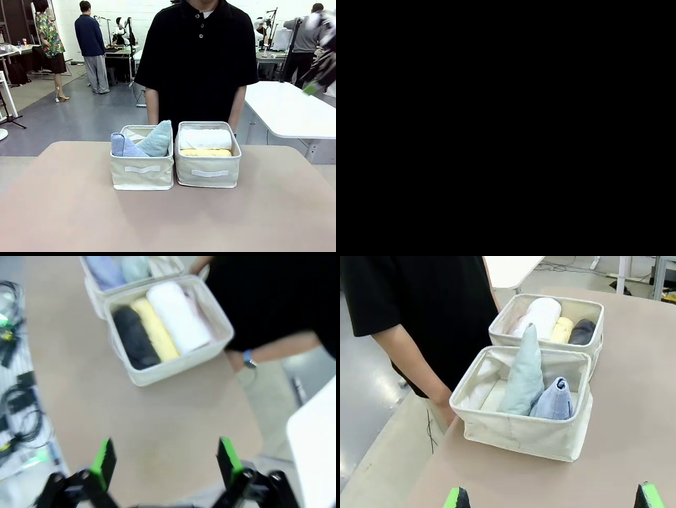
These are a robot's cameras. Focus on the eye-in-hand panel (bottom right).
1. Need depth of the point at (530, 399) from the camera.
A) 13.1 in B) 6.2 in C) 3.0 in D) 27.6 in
D)
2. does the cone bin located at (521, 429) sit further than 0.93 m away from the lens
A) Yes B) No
B)
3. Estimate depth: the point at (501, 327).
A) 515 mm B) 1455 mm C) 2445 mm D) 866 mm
D)
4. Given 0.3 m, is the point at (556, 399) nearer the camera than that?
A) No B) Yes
A)
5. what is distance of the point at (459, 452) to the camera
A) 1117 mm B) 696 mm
B)
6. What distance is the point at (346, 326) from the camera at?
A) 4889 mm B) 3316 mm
B)
